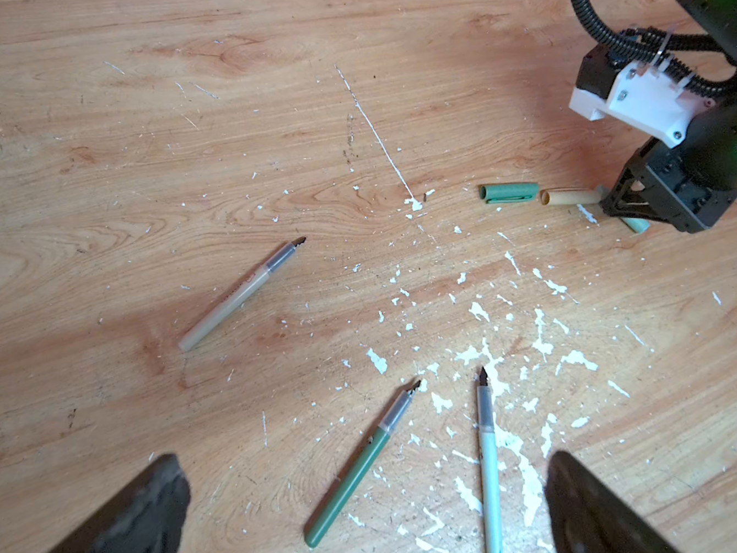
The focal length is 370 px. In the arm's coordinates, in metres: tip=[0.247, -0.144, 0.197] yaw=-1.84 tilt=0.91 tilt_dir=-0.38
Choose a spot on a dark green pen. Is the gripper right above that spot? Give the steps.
Dark green pen: pixel (394, 414)
Where the gripper would land: (322, 456)
Error right in the image ≈ 0.050 m
Error up in the image ≈ 0.025 m
Image right, in the arm's axes = (cos(yaw), sin(yaw)) = (cos(-1.84), sin(-1.84)) = (-0.266, -0.964)
Image up, in the arm's axes = (-sin(yaw), cos(yaw)) = (0.964, -0.266)
Move = error right * image right + error up * image up = 0.050 * (-0.266, -0.964) + 0.025 * (0.964, -0.266) = (0.011, -0.055) m
Goal = tip + move = (0.247, -0.144) + (0.011, -0.055) = (0.258, -0.199) m
Distance to move = sqrt(0.011^2 + (-0.055)^2) = 0.056 m
Lined up (within 0.02 m)? 0.056 >= 0.02, so no
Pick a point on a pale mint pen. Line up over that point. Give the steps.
Pale mint pen: pixel (486, 418)
Where the gripper would land: (322, 456)
Error right in the image ≈ 0.119 m
Error up in the image ≈ 0.024 m
Image right, in the arm's axes = (cos(yaw), sin(yaw)) = (cos(-1.84), sin(-1.84)) = (-0.266, -0.964)
Image up, in the arm's axes = (-sin(yaw), cos(yaw)) = (0.964, -0.266)
Move = error right * image right + error up * image up = 0.119 * (-0.266, -0.964) + 0.024 * (0.964, -0.266) = (-0.009, -0.121) m
Goal = tip + move = (0.247, -0.144) + (-0.009, -0.121) = (0.238, -0.265) m
Distance to move = sqrt((-0.009)^2 + (-0.121)^2) = 0.121 m
Lined up already (within 0.02 m)? 0.121 >= 0.02, so no
